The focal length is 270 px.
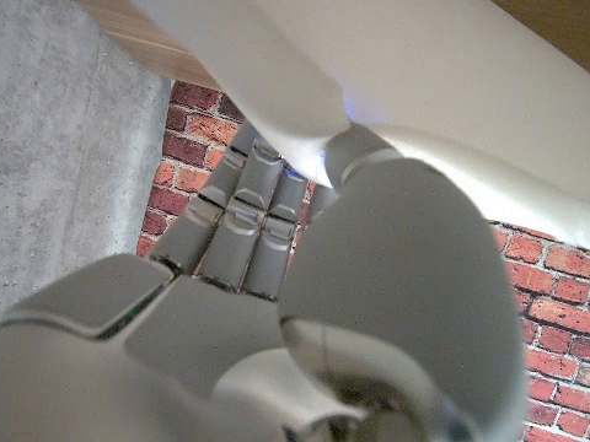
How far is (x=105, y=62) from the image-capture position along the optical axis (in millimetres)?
585

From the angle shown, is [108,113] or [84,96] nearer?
[84,96]

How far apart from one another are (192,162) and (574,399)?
1.24m

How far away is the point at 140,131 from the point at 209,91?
21.7 cm

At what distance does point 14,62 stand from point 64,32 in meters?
0.11

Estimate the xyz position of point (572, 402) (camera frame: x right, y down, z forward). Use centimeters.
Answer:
(78.6, 47.8, 80.1)

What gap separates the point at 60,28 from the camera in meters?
0.47

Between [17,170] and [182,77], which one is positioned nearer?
[17,170]

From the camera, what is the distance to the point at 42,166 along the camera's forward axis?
0.49 metres

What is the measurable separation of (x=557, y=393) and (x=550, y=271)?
0.33 meters

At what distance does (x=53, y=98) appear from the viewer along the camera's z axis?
0.48 m

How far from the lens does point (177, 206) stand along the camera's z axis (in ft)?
2.45

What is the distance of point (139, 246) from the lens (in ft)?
2.48

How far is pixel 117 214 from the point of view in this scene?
2.408 feet

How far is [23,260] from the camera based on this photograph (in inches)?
19.25

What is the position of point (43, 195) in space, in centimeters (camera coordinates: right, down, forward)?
(-48.5, -4.4, 50.3)

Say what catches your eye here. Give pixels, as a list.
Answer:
- foam (400, 74)

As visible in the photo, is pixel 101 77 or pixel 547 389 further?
pixel 547 389
